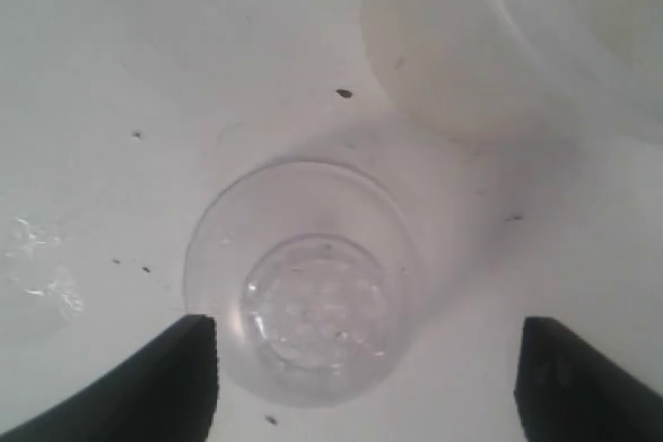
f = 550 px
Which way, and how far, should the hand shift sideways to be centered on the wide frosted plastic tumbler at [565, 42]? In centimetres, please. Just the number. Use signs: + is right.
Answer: 8.3
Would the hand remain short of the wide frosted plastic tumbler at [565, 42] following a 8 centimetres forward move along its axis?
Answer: Yes
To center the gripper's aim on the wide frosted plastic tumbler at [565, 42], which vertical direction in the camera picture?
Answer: up
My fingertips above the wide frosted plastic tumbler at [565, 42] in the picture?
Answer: No
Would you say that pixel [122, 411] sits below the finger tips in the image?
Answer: Yes
